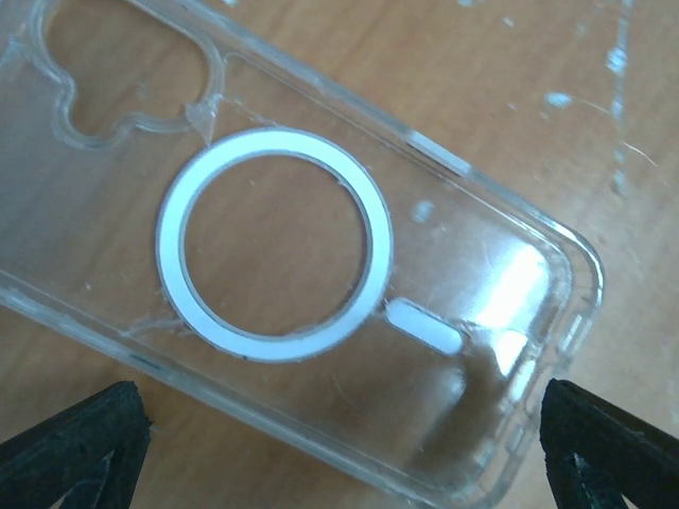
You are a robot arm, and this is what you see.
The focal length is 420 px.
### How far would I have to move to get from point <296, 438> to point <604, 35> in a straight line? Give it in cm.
~13.3 centimeters

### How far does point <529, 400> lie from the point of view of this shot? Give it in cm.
~10.9 centimeters

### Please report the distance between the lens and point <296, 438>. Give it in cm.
~10.1 centimeters

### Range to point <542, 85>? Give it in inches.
~4.3 inches

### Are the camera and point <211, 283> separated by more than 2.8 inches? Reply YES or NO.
YES

